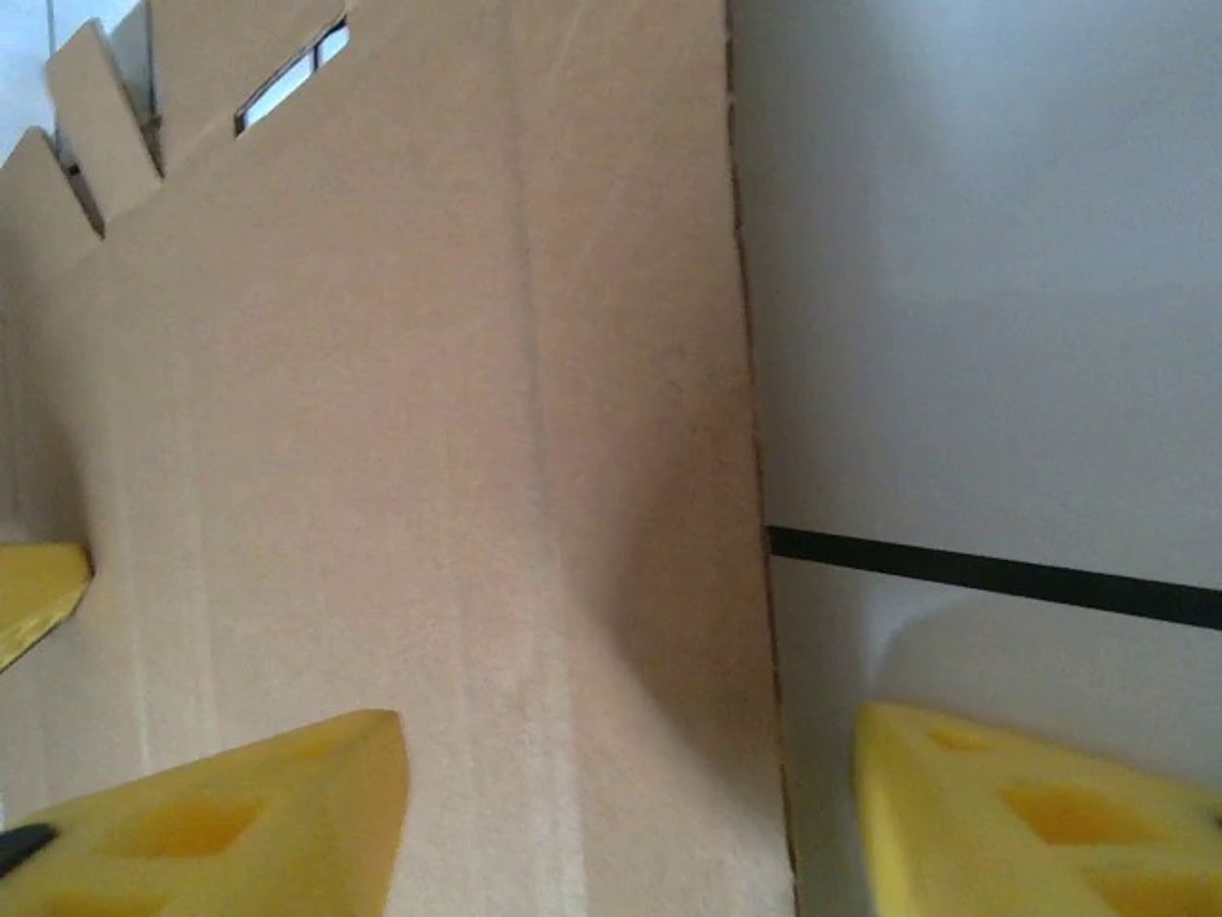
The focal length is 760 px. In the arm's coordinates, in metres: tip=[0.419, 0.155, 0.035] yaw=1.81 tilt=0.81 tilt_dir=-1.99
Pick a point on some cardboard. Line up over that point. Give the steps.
Cardboard: at (421, 383)
Going straight down, the gripper lands at: (713, 705)
Error right in the image ~ -0.066 m
Error up in the image ~ 0.051 m
Image right, in the arm's axes = (cos(yaw), sin(yaw)) = (cos(1.81), sin(1.81)) = (-0.237, 0.972)
Image up, in the arm's axes = (-sin(yaw), cos(yaw)) = (-0.972, -0.237)
Move = error right * image right + error up * image up = -0.066 * (-0.237, 0.972) + 0.051 * (-0.972, -0.237) = (-0.034, -0.076) m
Goal = tip + move = (0.419, 0.155) + (-0.034, -0.076) = (0.385, 0.079) m
Distance to move = sqrt((-0.034)**2 + (-0.076)**2) = 0.083 m
Lined up already (within 0.02 m)? 0.083 >= 0.02, so no
